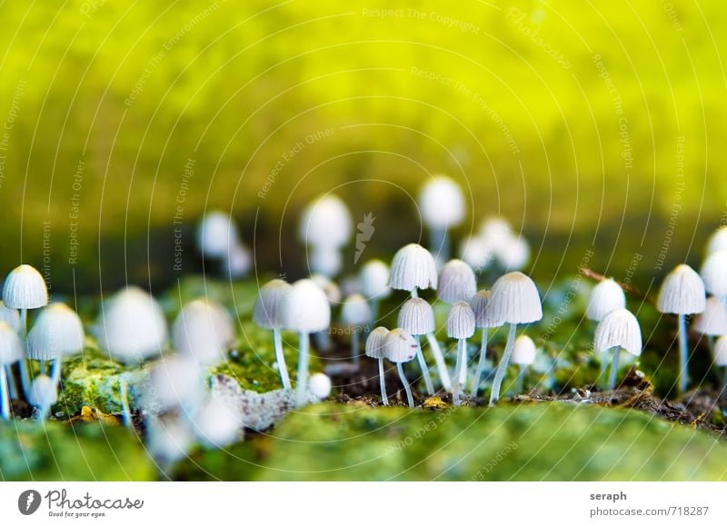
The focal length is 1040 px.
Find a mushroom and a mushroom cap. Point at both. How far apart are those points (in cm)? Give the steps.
Mushroom: pixel (512, 312), depth ~ 21.8 cm
Mushroom cap: pixel (132, 325), depth ~ 22.8 cm
Gap in the image plane ~ 8.2 cm
Depth gap = 22.8 - 21.8 = 1.0 cm
Straight-line distance = sqrt(gap in the image plane**2 + depth gap**2) = sqrt(8.2**2 + 1.0**2) = 8.3 cm
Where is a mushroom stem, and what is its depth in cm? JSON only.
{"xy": [502, 365], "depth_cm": 23.1}
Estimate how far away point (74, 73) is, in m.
0.245
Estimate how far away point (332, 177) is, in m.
0.261
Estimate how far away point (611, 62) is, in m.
0.253
